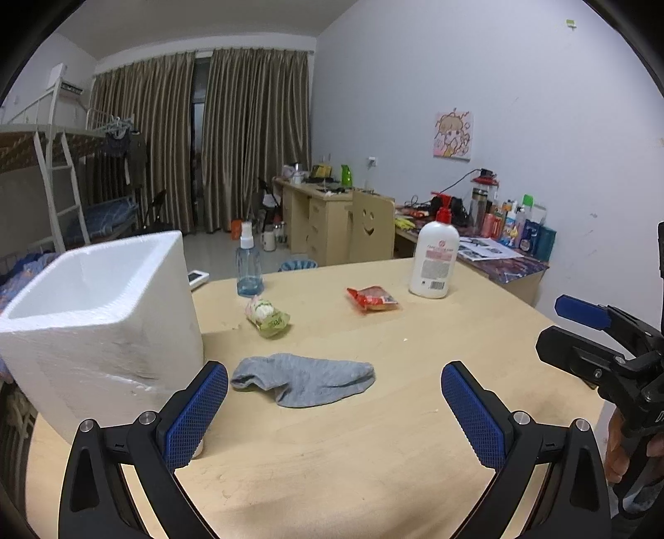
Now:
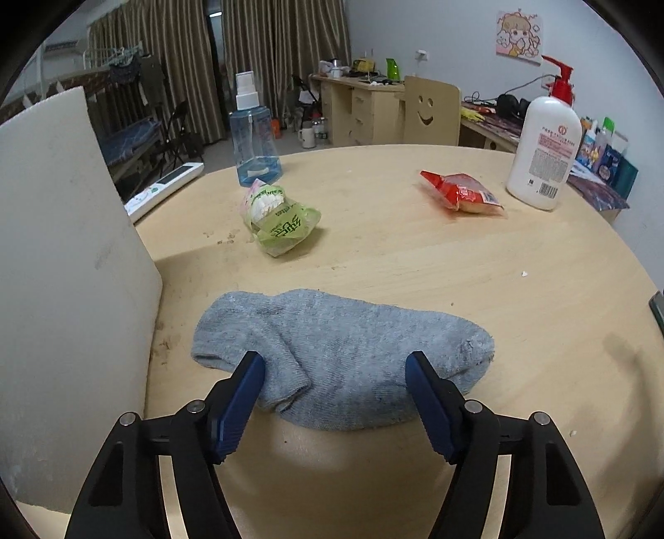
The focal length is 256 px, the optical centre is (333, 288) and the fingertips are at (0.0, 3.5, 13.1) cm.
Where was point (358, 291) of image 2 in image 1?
[309, 353]
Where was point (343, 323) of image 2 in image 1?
[302, 366]
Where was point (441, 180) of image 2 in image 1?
[357, 293]
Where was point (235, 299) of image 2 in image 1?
[251, 358]
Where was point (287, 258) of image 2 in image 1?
[273, 338]
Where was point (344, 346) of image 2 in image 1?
[303, 374]
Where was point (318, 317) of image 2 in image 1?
[291, 363]
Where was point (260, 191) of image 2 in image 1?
[259, 303]
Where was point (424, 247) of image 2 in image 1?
[345, 331]
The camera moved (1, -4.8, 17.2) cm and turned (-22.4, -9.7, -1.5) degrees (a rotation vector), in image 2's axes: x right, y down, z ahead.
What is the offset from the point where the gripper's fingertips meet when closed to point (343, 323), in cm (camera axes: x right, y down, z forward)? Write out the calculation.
Same point in image 1: (302, 366)
Lens distortion: too large to triangulate
Depth by eye ≈ 13.6 cm
Right of the camera = (x − centre x) × depth ÷ focal length = (343 − 333) × 13.6 ÷ 256 = 0.5 cm
Down from the camera = (y − centre y) × depth ÷ focal length = (323 − 288) × 13.6 ÷ 256 = 1.9 cm
From the fingertips = (right, down, depth) − fingertips = (0.5, 1.9, 13.6) − (0.0, 3.5, 13.1) = (0.5, -1.6, 0.5) cm
Would the fingertips close on that exact spot? maybe
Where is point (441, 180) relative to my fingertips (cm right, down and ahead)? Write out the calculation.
Same point in image 1: (357, 293)
Lens distortion: too large to triangulate
Depth by eye ≈ 20.5 cm
Right of the camera ≈ 9.9 cm
Down from the camera ≈ -9.9 cm
From the fingertips = (right, down, depth) − fingertips = (9.9, -9.9, 20.5) − (0.0, 3.5, 13.1) = (9.9, -13.4, 7.4) cm
Would the fingertips close on that exact spot? no
